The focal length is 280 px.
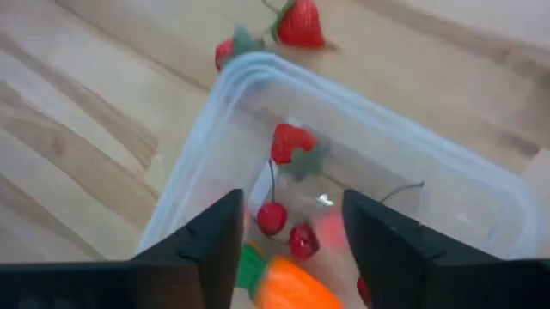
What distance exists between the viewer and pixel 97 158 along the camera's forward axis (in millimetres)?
258

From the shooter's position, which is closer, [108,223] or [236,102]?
[236,102]

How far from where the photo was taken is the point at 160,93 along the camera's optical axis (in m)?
0.240

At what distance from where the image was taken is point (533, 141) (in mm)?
181

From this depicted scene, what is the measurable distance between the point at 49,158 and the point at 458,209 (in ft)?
1.177

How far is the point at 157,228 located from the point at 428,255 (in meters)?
0.169

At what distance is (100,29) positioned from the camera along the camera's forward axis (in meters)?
0.252

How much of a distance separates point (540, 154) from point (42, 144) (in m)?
0.413

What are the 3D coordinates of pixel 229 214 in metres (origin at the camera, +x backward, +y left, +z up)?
(-0.082, 0.013, -0.017)

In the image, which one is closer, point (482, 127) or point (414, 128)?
point (414, 128)

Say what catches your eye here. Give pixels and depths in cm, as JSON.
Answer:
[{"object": "strawberry", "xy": [290, 142], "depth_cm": 18.7}]

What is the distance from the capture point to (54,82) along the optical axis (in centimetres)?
26.7

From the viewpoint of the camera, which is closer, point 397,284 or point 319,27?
point 397,284

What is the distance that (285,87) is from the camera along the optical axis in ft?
0.702

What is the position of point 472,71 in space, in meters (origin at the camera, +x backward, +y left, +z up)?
(-0.192, -0.138, 0.058)

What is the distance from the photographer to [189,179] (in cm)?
17.9

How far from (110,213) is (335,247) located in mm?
204

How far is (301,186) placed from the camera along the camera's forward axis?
0.213m
